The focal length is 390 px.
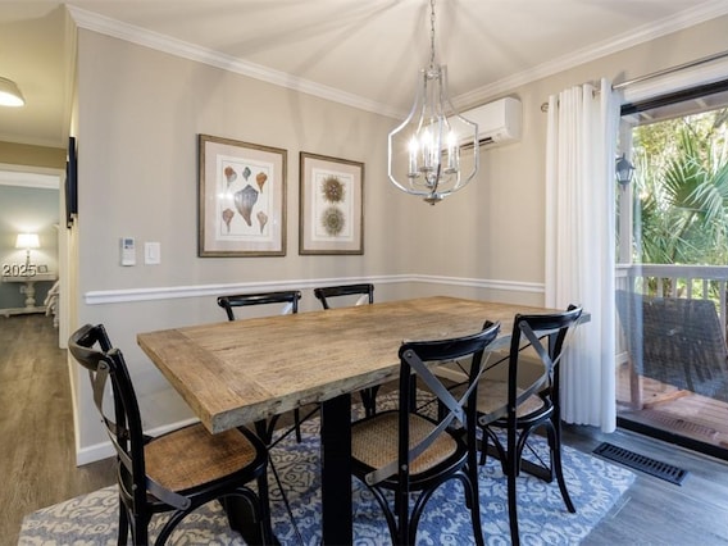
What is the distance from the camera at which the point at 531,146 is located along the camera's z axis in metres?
3.01

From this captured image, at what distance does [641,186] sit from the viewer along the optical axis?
2658mm

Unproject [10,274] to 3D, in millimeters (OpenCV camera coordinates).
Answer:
(-6621, 34, 7024)

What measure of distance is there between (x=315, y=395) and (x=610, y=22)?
272 cm

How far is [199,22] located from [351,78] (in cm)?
118

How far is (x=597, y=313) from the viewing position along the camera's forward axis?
253 cm

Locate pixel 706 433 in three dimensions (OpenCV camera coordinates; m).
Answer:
(2.01, 0.94, 2.40)

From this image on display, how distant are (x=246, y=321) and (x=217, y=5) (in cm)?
171

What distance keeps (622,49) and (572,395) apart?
88.1 inches

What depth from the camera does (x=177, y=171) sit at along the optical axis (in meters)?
2.48

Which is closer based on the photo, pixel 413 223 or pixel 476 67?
pixel 476 67

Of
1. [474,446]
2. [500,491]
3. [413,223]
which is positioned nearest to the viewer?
[474,446]

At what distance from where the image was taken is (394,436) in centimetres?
149

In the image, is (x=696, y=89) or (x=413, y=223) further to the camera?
(x=413, y=223)

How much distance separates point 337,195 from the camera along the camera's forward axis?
3.36 m

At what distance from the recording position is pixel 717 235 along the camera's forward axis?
7.69ft

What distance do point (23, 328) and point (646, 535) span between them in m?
7.70

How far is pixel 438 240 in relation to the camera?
12.1ft

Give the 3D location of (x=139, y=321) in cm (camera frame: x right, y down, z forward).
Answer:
(-139, 30, 235)

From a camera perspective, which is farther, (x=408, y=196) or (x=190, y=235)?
(x=408, y=196)

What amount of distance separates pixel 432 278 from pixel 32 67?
11.5 ft

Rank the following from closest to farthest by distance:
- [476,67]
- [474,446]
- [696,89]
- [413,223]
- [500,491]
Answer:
[474,446]
[500,491]
[696,89]
[476,67]
[413,223]

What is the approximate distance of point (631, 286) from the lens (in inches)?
106
